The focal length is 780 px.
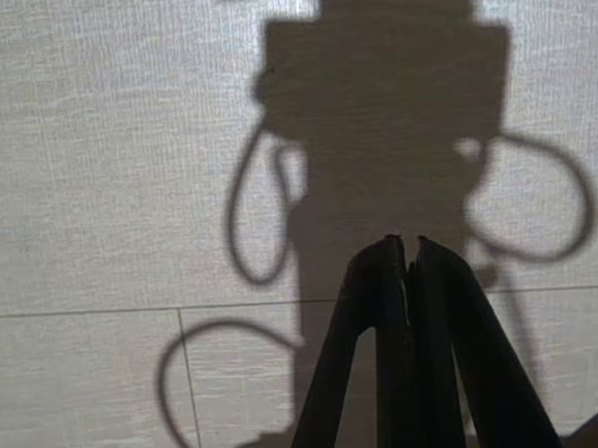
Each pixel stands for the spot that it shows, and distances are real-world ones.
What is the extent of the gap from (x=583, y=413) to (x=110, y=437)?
300 mm

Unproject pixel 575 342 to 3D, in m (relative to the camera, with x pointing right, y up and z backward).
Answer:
(0.166, -0.071, -0.456)

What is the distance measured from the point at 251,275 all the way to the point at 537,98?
18.6cm

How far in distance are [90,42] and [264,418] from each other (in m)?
0.242

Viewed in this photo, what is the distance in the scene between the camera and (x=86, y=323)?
1.552 feet

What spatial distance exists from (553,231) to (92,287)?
10.60 inches

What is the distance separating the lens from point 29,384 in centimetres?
48.9

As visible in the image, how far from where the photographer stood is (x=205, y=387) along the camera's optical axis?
0.480 meters

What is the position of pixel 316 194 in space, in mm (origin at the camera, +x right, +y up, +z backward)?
(10, 16, -440)

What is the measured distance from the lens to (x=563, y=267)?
0.443m

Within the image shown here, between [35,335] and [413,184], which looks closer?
[413,184]

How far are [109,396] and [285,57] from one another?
235 millimetres

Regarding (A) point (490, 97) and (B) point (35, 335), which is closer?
(A) point (490, 97)

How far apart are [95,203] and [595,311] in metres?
0.296

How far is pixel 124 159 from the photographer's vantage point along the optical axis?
442 mm

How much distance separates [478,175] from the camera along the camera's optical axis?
0.431 m

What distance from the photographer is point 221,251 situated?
17.84 inches

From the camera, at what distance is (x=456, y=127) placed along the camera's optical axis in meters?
0.424

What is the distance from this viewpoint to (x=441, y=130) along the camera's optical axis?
0.426 metres

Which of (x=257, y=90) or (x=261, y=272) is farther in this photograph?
(x=261, y=272)

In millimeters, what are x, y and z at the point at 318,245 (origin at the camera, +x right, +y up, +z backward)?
(12, -13, -448)
